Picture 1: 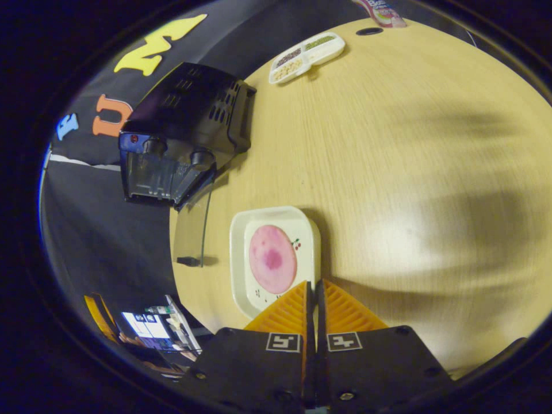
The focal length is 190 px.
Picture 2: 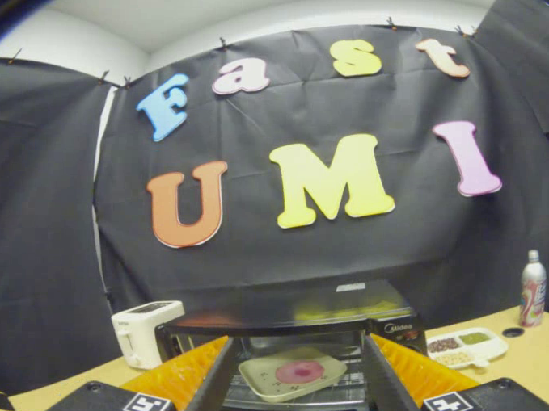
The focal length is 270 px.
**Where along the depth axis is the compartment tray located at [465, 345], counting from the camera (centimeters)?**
34.4

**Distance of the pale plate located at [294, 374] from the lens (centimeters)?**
31.6

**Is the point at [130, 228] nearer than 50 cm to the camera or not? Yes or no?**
no

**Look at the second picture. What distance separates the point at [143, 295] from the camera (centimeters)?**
82.2

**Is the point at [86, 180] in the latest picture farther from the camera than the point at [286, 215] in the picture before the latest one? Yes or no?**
yes

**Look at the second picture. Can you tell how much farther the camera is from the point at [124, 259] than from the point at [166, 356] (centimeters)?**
53.0

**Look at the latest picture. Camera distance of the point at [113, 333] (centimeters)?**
78.9

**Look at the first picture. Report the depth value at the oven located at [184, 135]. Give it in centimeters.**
21.1

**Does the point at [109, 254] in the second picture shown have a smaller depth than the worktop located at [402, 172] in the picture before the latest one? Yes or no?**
no

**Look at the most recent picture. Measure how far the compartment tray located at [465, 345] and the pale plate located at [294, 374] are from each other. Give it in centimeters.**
36.3

